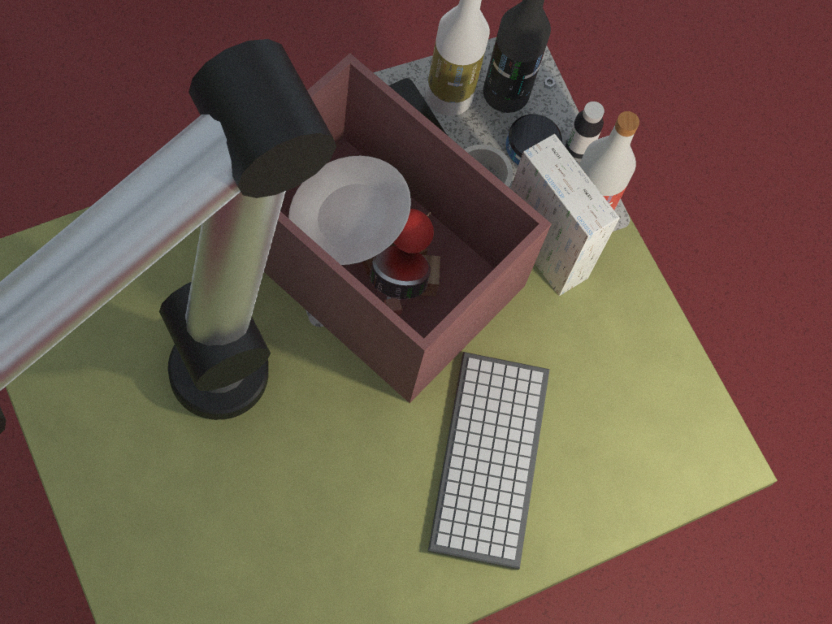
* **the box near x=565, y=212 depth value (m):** 1.95
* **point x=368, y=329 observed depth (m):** 1.94
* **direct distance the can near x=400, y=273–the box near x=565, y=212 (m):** 0.25
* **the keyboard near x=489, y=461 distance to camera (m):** 2.01
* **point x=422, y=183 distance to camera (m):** 2.10
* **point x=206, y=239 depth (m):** 1.60
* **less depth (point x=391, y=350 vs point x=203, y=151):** point x=203, y=151
